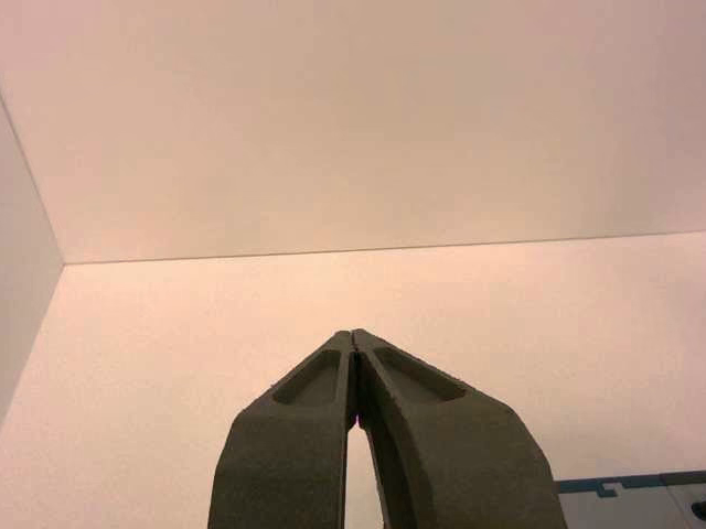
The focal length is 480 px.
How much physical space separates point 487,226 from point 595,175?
166 mm

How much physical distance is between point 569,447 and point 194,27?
0.605m

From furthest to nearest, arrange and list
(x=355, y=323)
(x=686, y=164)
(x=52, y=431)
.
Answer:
1. (x=686, y=164)
2. (x=355, y=323)
3. (x=52, y=431)

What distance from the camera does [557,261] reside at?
0.749 meters

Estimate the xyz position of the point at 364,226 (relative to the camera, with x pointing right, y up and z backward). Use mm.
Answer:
(16, 56, -711)

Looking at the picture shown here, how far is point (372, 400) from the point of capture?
112 mm

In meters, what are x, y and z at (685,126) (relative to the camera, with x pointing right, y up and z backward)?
(0.456, 0.191, -0.684)

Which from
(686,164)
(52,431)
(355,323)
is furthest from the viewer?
(686,164)

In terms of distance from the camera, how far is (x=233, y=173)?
0.619 meters

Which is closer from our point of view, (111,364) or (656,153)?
(111,364)

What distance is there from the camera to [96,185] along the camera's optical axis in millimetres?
597

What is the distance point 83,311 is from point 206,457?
28.1cm

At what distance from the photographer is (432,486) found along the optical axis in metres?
0.070

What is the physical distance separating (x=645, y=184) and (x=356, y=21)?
0.507 metres

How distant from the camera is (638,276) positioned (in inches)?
29.06

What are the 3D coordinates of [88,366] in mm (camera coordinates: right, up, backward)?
(-317, -123, -550)

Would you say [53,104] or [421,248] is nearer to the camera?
[53,104]

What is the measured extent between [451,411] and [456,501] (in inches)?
0.76

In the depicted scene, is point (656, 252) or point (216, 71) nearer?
point (216, 71)

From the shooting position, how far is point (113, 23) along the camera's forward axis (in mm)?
485

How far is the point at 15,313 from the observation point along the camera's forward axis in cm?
52.9

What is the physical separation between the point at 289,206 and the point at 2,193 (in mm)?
343

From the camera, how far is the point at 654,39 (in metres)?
0.596
